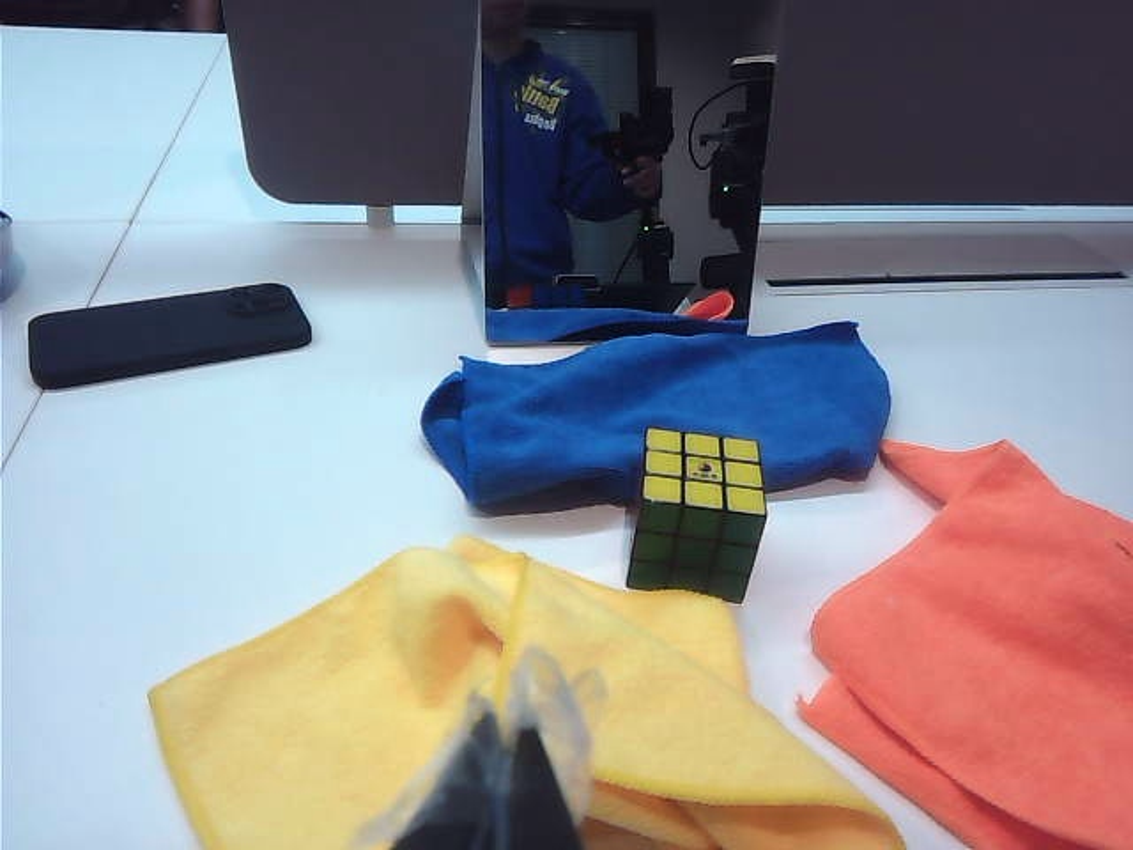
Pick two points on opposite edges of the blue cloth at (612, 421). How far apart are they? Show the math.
True size ≈ 29.2 cm
Endpoints: (426, 438), (888, 396)
Size in the image = √((888 − 426)² + (438 − 396)²) = 464 px
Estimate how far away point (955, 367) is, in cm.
58.8
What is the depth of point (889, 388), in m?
0.530
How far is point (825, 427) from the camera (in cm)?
48.3
